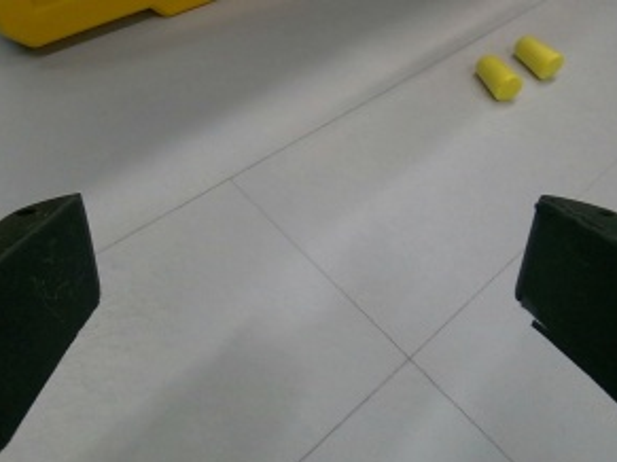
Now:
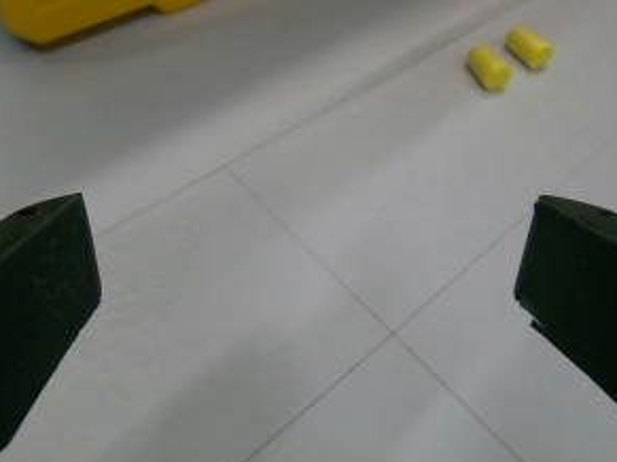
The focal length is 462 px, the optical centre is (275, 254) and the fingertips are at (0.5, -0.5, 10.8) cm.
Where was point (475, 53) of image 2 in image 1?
[484, 62]
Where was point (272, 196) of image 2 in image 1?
[280, 210]
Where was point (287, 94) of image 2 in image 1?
[293, 103]
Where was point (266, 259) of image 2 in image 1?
[273, 277]
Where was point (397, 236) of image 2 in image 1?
[409, 253]
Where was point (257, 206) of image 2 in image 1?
[264, 221]
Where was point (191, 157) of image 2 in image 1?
[194, 169]
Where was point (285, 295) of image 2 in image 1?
[293, 315]
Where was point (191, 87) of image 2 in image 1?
[194, 95]
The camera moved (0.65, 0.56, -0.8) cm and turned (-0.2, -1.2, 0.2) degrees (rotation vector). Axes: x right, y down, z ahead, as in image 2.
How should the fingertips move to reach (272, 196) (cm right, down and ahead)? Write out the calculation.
In image 1: (280, 210)
Lens distortion: small
Corrected for the turn = (280, 210) rotated by (0.2, 1.2, -0.2) degrees = (290, 208)
Parallax in x = 290 − 272 = 18 px
Pixels from centre = 290 − 275 = 15 px
Depth = (focal length × move right − pixels from centre × move ahead) / parallax = (462 × 0.65 − 15 × (-0.8)) / 18 = (300.3 − (-12)) / 18 = 312.3 / 18 = 17.4 cm
Right of the camera = (x − centre x) × depth / focal length = (272 − 275) × 17.4 / 462 = -0.1 cm
Down from the camera = (y − centre y) × depth / focal length = (196 − 254) × 17.4 / 462 = -2.2 cm
Offset = (right, down, depth) − fingertips = (-0.1, -2.2, 17.4) − (0.5, -0.5, 10.8) = (-0.6, -1.7, 6.6) cm
If I closed now, would that point be between the fingertips? no
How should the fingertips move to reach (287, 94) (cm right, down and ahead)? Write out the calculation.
In image 1: (293, 103)
Lens distortion: small
Corrected for the turn = (293, 103) rotated by (0.2, 1.2, -0.2) degrees = (302, 101)
Parallax in x = 302 − 287 = 15 px
Pixels from centre = 302 − 275 = 27 px
Depth = (focal length × move right − pixels from centre × move ahead) / parallax = (462 × 0.65 − 27 × (-0.8)) / 15 = (300.3 − (-21.6)) / 15 = 321.9 / 15 = 21.5 cm
Right of the camera = (x − centre x) × depth / focal length = (287 − 275) × 21.5 / 462 = 0.6 cm
Down from the camera = (y − centre y) × depth / focal length = (94 − 254) × 21.5 / 462 = -7.4 cm
Offset = (right, down, depth) − fingertips = (0.6, -7.4, 21.5) − (0.5, -0.5, 10.8) = (0.1, -6.9, 10.7) cm
If I closed now, would that point be between the fingertips? no
